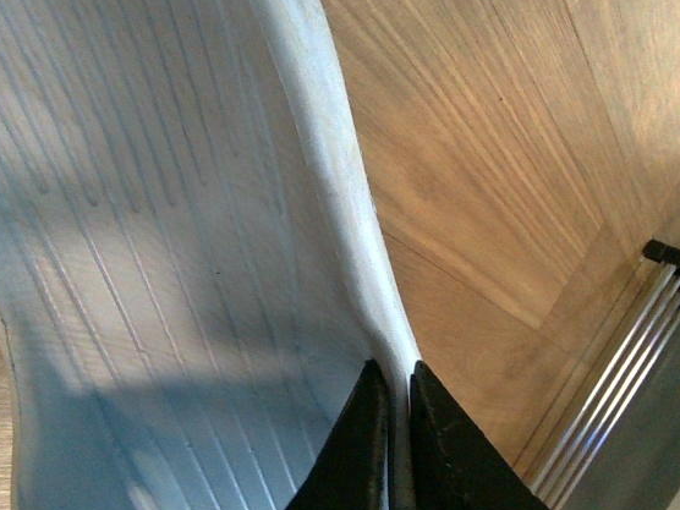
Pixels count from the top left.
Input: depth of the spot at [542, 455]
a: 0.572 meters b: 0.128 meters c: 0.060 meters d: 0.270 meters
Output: a: 0.572 meters
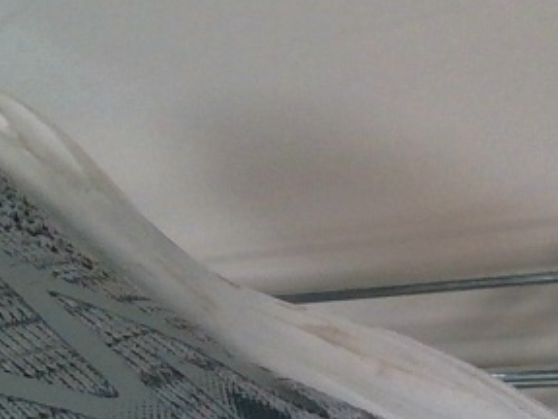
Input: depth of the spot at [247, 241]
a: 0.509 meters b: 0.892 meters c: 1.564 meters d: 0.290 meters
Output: a: 0.509 meters
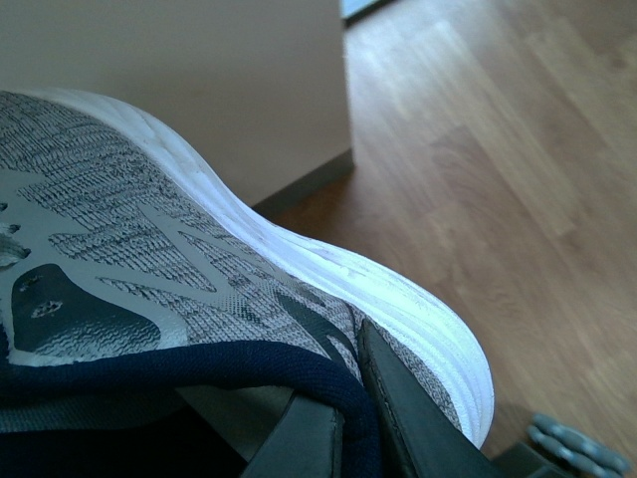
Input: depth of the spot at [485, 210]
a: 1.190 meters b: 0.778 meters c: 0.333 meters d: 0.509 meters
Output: b: 0.778 meters
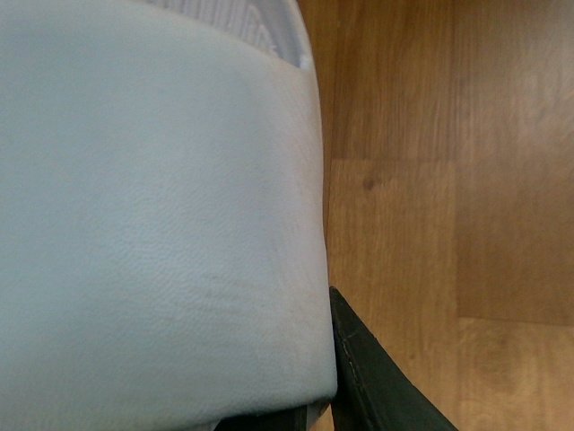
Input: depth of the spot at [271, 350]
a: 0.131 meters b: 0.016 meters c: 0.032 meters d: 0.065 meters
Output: d: 0.065 meters
